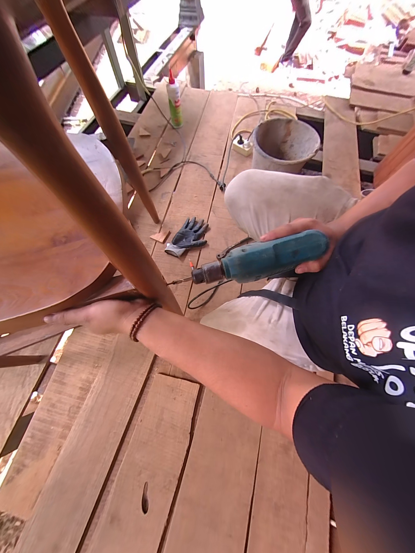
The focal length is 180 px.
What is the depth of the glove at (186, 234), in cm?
78.5
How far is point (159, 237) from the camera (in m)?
0.80
